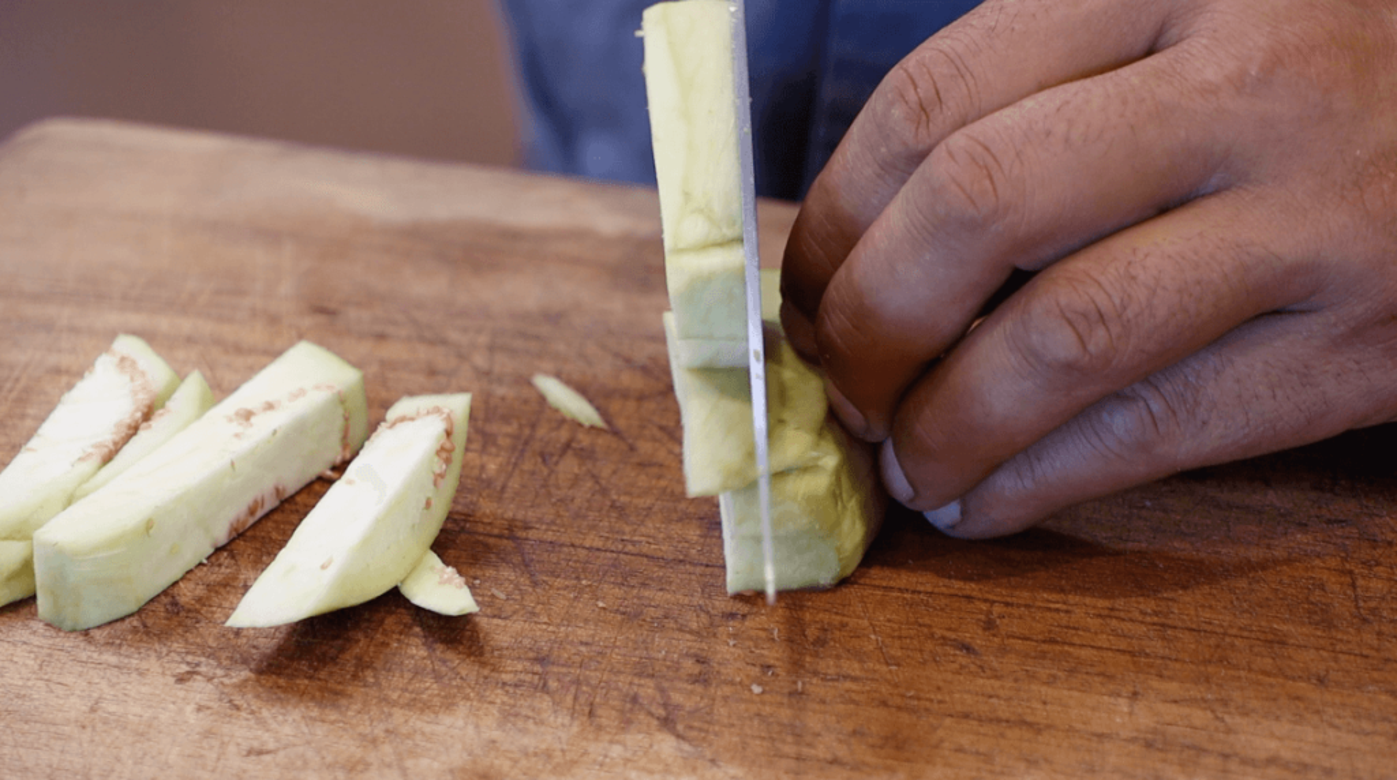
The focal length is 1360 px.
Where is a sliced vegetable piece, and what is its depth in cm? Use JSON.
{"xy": [198, 490], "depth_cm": 18.9}
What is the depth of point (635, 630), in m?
0.184
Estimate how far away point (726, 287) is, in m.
0.172
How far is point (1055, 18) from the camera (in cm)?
17.6
